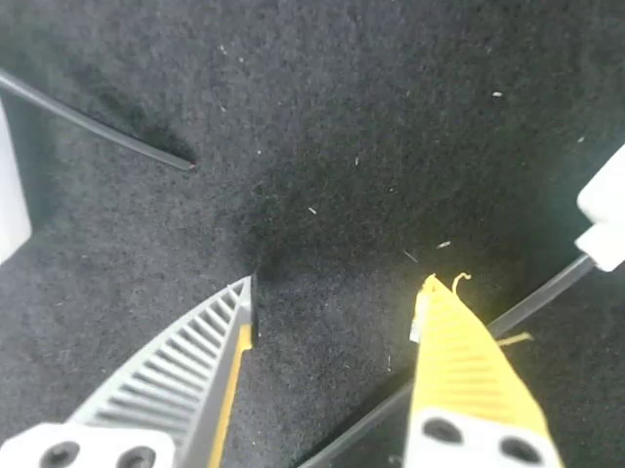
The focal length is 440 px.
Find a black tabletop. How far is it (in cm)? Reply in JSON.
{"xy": [323, 107], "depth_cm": 11.3}
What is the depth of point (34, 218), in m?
0.12
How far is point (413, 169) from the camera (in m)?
0.12
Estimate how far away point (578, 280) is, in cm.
13.2
